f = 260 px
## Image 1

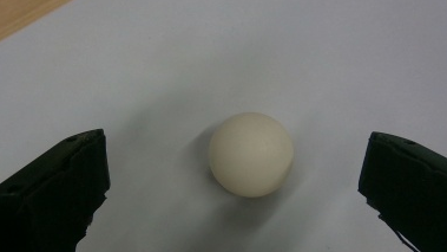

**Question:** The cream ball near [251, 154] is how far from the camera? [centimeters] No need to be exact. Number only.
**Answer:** 11

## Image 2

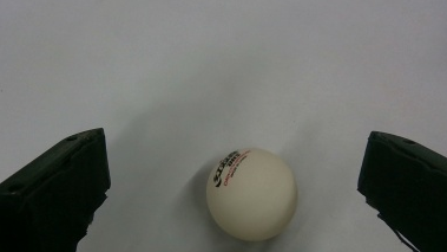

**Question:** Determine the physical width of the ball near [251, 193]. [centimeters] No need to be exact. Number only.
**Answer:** 4

